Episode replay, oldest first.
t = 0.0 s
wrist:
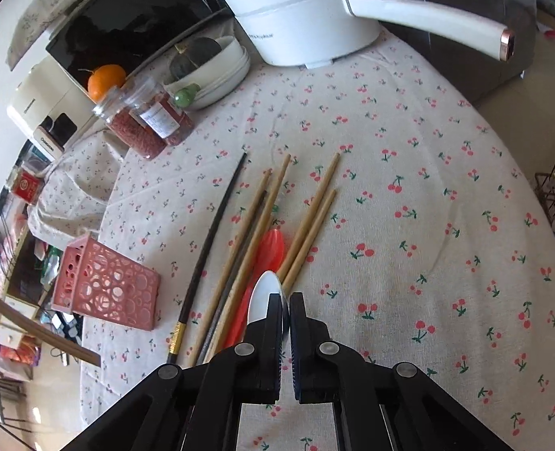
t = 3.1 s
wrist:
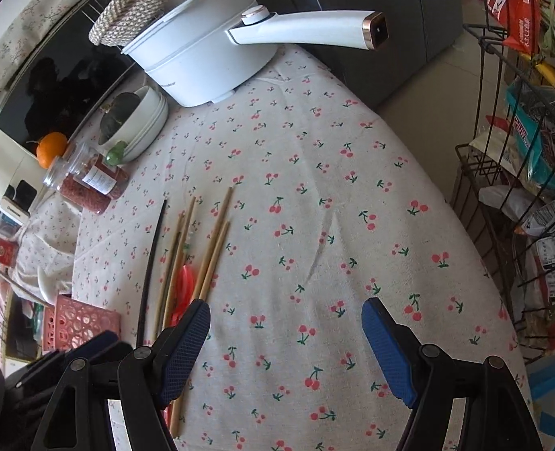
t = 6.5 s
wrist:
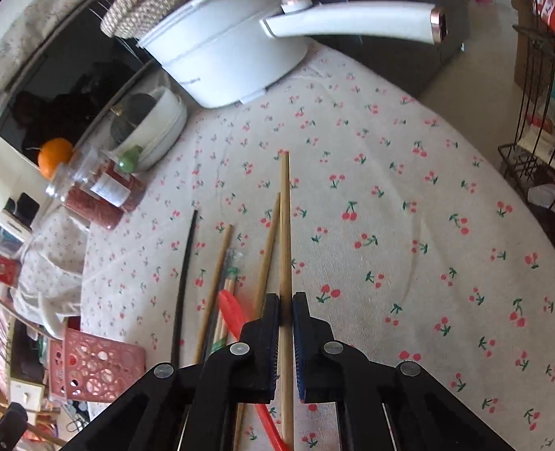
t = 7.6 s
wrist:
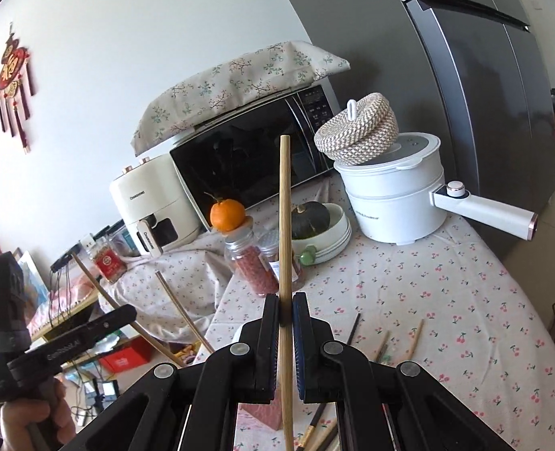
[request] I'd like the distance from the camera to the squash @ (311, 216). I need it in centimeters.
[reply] In camera coordinates, the squash @ (311, 216) has a depth of 52.8 centimetres.
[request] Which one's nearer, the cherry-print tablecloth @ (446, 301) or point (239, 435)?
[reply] In the comparison between the cherry-print tablecloth @ (446, 301) and point (239, 435), the closer to the camera is point (239, 435).
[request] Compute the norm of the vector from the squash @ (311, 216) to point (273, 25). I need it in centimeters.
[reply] As the crow flies, the squash @ (311, 216) to point (273, 25) is 83.9 centimetres.
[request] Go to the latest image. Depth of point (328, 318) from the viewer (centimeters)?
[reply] Point (328, 318) is at a depth of 38.9 centimetres.
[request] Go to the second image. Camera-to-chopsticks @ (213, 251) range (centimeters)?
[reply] The chopsticks @ (213, 251) sit 23.5 centimetres from the camera.
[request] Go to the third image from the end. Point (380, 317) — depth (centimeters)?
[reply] Point (380, 317) lies at roughly 9.3 centimetres from the camera.
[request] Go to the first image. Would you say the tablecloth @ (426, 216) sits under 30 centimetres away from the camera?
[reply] yep
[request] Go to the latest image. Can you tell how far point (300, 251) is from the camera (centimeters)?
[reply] Point (300, 251) has a depth from the camera of 49.5 centimetres.
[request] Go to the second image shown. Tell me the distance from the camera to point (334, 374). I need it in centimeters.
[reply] Relative to the camera, point (334, 374) sits at a depth of 14.6 centimetres.
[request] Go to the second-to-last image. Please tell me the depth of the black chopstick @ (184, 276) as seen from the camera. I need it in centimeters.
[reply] The z-distance from the camera to the black chopstick @ (184, 276) is 23.7 centimetres.
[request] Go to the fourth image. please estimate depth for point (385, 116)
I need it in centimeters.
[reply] Point (385, 116) sits 37.9 centimetres from the camera.
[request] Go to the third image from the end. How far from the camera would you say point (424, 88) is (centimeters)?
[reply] The camera is separated from point (424, 88) by 57.3 centimetres.
